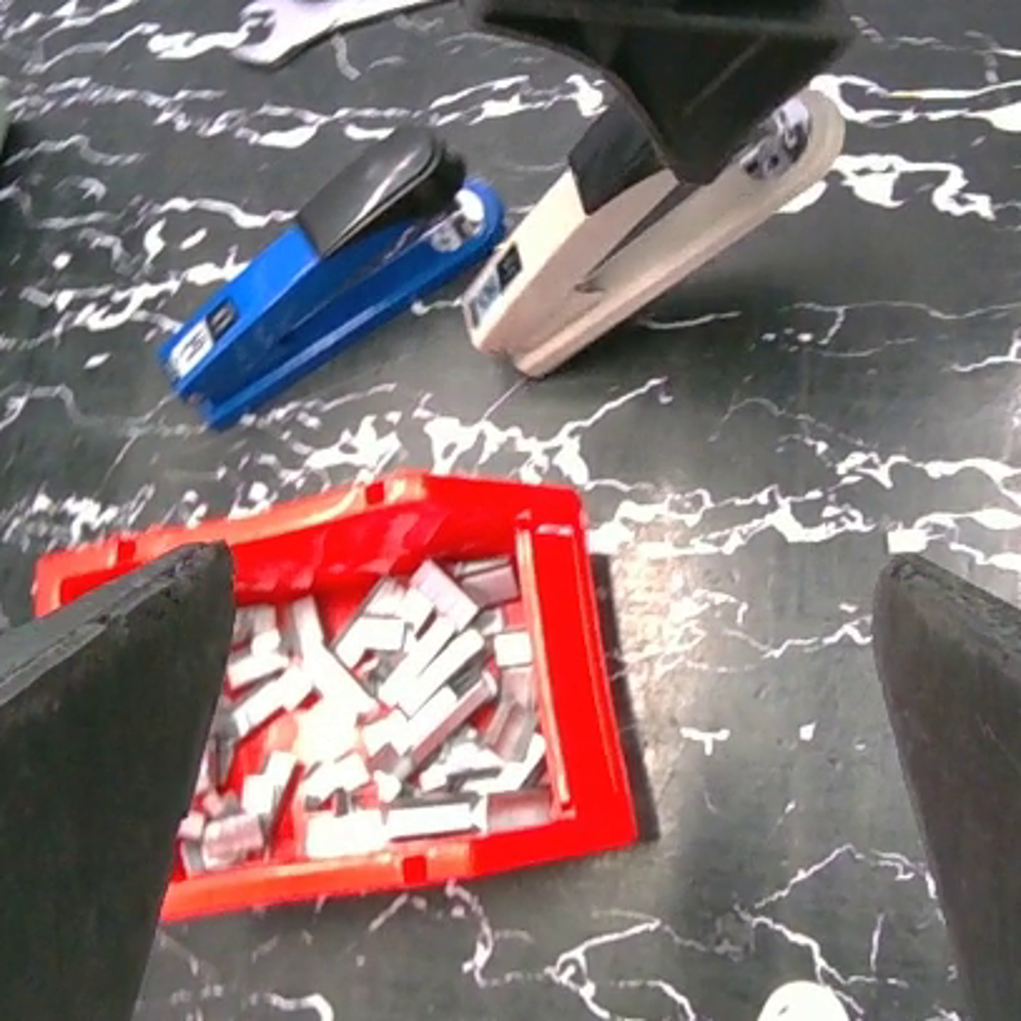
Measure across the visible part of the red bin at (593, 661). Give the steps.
Physical span ~ 12.3 cm
Edge pixels: (295, 500), (377, 895)
Span in pixels = sqrt((377 - 295)**2 + (895 - 500)**2) = 403 px
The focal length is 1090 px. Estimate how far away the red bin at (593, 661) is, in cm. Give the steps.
Distance = focal length * physical span / span in pixels = 1090 * 12.3 / 403 = 33.3 cm
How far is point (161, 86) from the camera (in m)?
0.525
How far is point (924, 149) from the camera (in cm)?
43.0
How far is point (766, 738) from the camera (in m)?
0.372
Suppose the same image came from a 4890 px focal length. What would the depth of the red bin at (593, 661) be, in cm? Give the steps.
Distance = focal length * physical span / span in pixels = 4890 * 12.3 / 403 = 149.2 cm
